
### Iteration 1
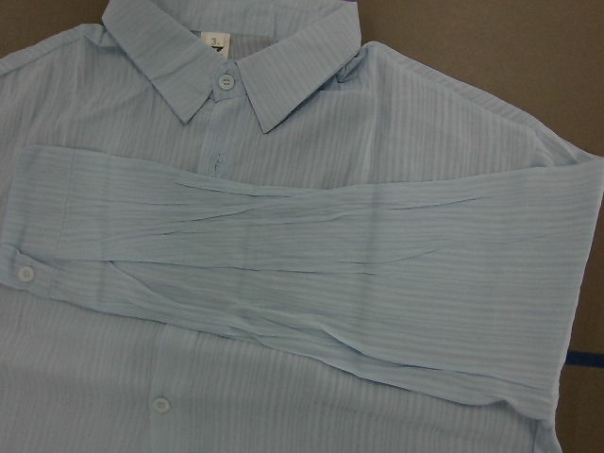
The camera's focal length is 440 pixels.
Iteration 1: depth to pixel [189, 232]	13.4 inches

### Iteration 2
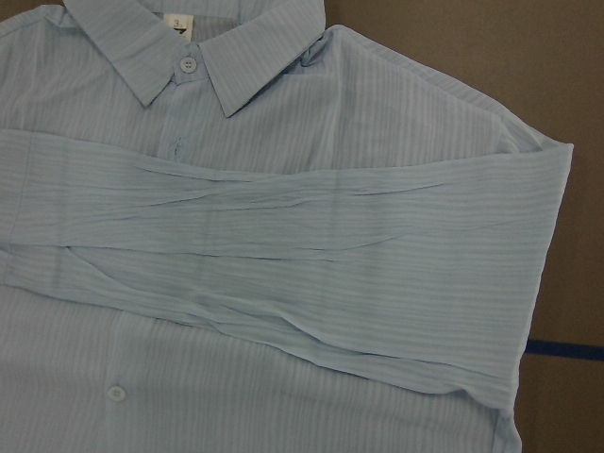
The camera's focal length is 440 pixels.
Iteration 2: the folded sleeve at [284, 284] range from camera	12.6 inches
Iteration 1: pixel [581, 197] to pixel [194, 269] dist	11.4 inches
